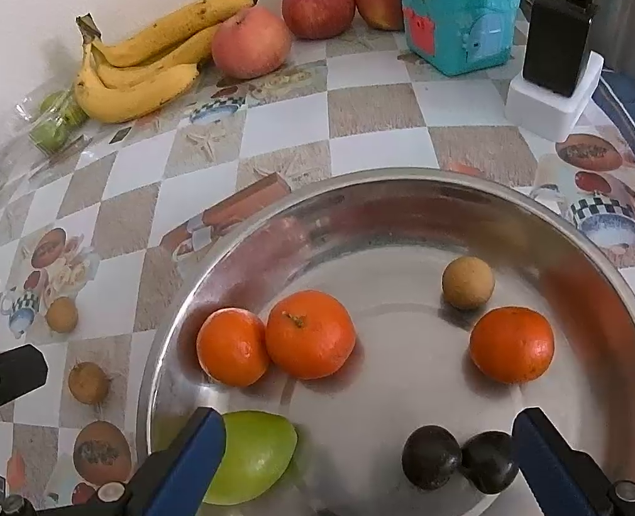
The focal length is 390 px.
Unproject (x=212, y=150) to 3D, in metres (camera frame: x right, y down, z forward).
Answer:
(-0.082, -0.084, 0.285)

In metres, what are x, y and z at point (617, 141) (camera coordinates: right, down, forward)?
(0.214, -0.096, 0.211)

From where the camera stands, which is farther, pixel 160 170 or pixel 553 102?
pixel 160 170

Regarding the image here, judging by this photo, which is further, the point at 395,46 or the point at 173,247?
the point at 395,46

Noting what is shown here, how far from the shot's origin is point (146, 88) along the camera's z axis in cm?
32.9

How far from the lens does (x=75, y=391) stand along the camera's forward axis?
0.616ft

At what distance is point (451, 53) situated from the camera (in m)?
0.257

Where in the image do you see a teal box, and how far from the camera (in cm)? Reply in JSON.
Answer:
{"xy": [456, 13], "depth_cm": 22.5}

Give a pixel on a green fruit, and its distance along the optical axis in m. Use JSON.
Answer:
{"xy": [258, 456], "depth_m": 0.140}

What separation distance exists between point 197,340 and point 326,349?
0.207ft

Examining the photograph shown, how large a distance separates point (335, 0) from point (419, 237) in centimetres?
27.0

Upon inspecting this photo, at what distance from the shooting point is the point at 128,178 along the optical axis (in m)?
0.299

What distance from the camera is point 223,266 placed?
0.190 m

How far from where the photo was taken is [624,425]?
0.114m

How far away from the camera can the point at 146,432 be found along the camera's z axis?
0.151m

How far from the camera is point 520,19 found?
0.321m

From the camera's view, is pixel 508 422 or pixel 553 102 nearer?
pixel 508 422

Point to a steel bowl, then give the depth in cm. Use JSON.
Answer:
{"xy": [400, 252], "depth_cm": 19.9}

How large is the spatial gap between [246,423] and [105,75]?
415 mm

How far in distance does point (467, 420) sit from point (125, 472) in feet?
0.612

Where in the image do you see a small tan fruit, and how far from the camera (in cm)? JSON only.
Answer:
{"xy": [467, 283], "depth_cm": 16.5}
